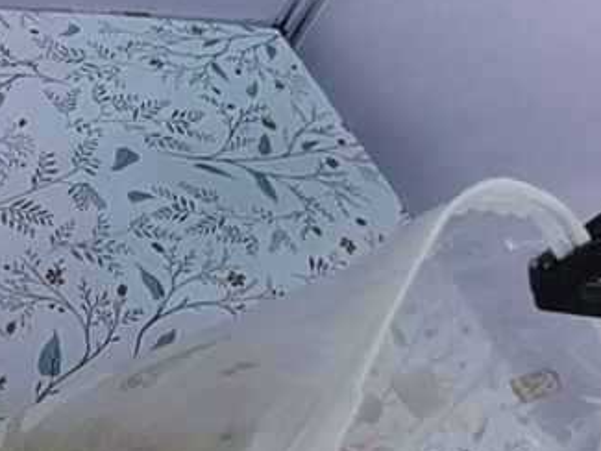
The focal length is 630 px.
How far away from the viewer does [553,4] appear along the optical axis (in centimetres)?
54.4

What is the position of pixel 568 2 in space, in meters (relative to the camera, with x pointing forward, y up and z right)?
(0.532, 0.209, 0.253)

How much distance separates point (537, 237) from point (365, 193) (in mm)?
432

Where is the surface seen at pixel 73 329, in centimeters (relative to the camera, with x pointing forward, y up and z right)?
(38.2, -6.7, -14.5)

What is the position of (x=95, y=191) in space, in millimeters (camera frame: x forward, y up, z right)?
(458, 25, -155)

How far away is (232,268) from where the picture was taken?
479 millimetres

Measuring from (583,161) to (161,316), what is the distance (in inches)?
15.78

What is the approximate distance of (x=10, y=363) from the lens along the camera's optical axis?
346 millimetres

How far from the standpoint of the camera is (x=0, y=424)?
0.317 metres

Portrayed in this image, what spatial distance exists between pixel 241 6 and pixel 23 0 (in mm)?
272

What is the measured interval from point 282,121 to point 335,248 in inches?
6.23

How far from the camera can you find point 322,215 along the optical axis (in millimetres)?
569

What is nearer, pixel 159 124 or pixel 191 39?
pixel 159 124

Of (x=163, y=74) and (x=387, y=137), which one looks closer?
(x=163, y=74)

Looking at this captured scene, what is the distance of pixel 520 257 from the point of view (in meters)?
0.193

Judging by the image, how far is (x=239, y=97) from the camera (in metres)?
0.623

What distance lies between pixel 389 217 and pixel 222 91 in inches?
8.14

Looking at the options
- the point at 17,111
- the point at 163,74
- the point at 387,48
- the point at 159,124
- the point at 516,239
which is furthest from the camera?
the point at 387,48

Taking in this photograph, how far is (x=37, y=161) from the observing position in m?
0.448

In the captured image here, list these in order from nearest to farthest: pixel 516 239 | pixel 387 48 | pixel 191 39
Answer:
pixel 516 239, pixel 191 39, pixel 387 48

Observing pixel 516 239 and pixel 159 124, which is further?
pixel 159 124

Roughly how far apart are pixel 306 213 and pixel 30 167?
0.241 m

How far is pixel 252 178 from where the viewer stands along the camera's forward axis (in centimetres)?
55.5
